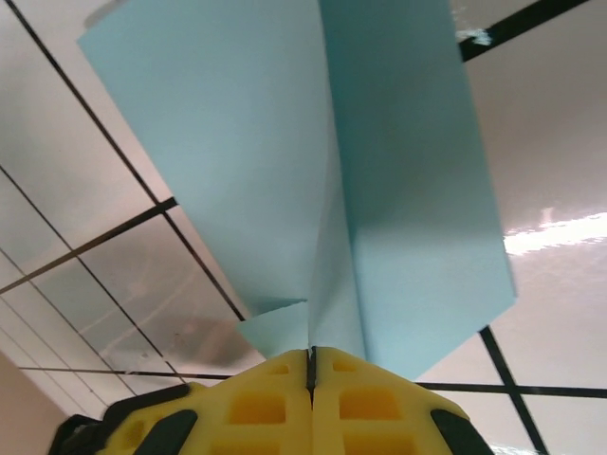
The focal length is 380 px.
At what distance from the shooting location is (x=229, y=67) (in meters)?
0.101

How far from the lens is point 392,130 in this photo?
90 millimetres

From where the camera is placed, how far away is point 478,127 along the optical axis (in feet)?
0.266

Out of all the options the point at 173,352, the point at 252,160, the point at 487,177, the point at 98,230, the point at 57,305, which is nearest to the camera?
the point at 487,177

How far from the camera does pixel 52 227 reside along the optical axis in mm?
210

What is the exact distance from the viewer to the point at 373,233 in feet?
0.356

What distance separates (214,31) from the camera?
0.319ft

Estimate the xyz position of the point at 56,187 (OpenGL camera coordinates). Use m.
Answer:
(-0.120, 0.022, -0.181)

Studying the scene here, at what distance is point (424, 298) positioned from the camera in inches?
4.45

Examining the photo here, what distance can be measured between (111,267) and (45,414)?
0.564 m

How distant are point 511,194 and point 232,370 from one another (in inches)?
6.61

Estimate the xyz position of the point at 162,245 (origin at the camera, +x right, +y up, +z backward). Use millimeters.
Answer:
(-62, -6, -166)

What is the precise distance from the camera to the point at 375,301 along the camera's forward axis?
123mm

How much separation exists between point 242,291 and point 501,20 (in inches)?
4.95

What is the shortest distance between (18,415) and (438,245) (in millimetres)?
718

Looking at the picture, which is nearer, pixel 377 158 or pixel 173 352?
pixel 377 158

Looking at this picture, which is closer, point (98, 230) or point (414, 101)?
point (414, 101)
